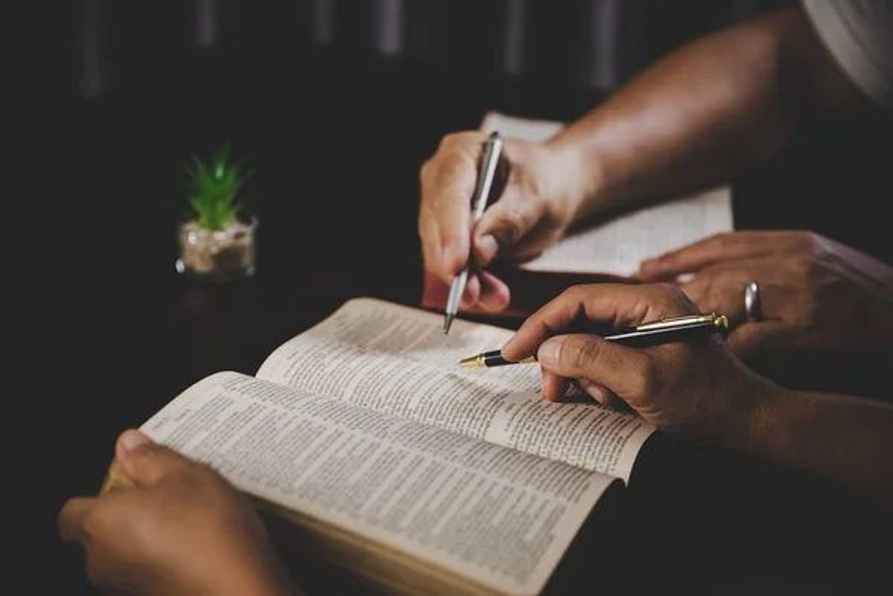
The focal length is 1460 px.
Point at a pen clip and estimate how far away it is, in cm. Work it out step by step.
Location: (685, 322)
Edge pixels: (636, 327), (727, 319)
Apparent size = sqrt((727 - 636)^2 + (327 - 319)^2) = 91 px
True size ≈ 4.3 cm
Depth = focal length * true size / apparent size = 1460 * 4.3 / 91 = 69.0 cm
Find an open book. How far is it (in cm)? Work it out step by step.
Location: (599, 237)
Edge pixels: (426, 276), (730, 210)
Apparent size = sqrt((730 - 426)^2 + (276 - 210)^2) = 311 px
True size ≈ 19.2 cm
Depth = focal length * true size / apparent size = 1460 * 19.2 / 311 = 90.1 cm
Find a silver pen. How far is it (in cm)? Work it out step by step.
Location: (475, 215)
Edge pixels: (444, 334), (497, 131)
Apparent size = sqrt((497 - 444)^2 + (334 - 131)^2) = 210 px
True size ≈ 12.3 cm
Depth = focal length * true size / apparent size = 1460 * 12.3 / 210 = 85.5 cm
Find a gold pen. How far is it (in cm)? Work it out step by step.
Location: (628, 337)
Edge pixels: (459, 364), (727, 319)
Apparent size = sqrt((727 - 459)^2 + (364 - 319)^2) = 272 px
True size ≈ 12.8 cm
Depth = focal length * true size / apparent size = 1460 * 12.8 / 272 = 68.7 cm
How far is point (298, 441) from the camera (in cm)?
65.1
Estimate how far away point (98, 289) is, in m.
0.814
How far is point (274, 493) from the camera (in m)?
0.622
